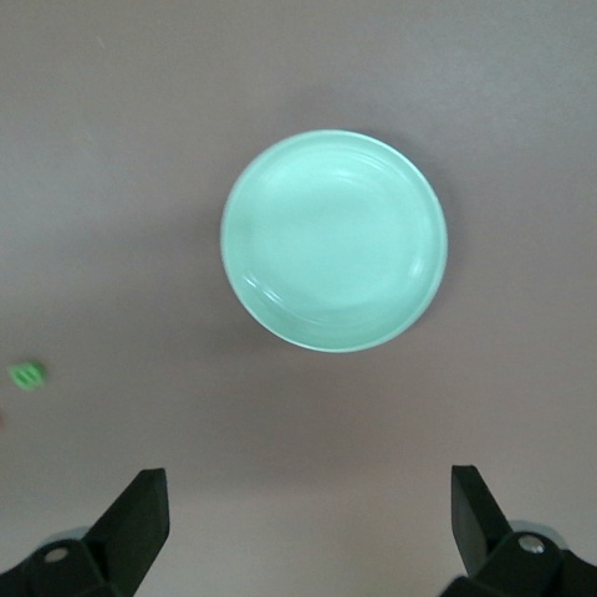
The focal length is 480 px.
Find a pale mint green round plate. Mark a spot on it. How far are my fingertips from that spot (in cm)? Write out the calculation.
Where the fingertips would meet: pixel (309, 475), depth: about 16.4 cm
Pale mint green round plate: pixel (333, 226), depth: about 44.3 cm
Ahead = object depth - fingertip depth = 44.3 - 16.4 = 27.9 cm
Right of the fingertips: about 0.4 cm
Down from the fingertips: about -12.7 cm
Total distance = sqrt(ahead^2 + right^2 + down^2) = sqrt(27.9^2 + 0.4^2 + (-12.7)^2) = 30.7 cm
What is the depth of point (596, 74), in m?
0.389
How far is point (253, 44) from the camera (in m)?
0.404
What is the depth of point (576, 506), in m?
0.513
